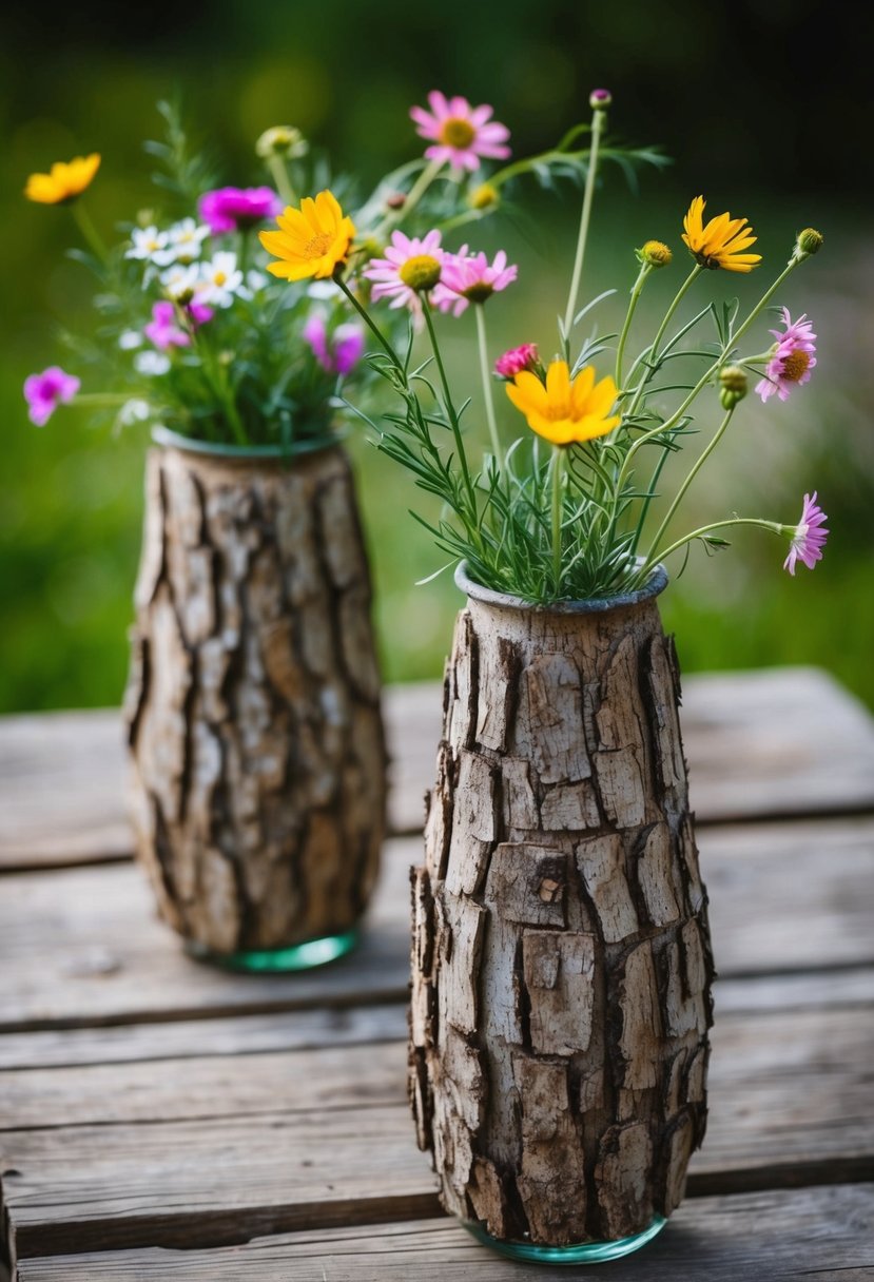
the green stem at pixel (x=703, y=377) camera range: 79.8 centimeters
more remote of the green glass bottom at pixel (x=568, y=1251) and the yellow daisy at pixel (x=565, y=403): the green glass bottom
the pink daisy at pixel (x=460, y=131) observed depth: 99.5 centimeters
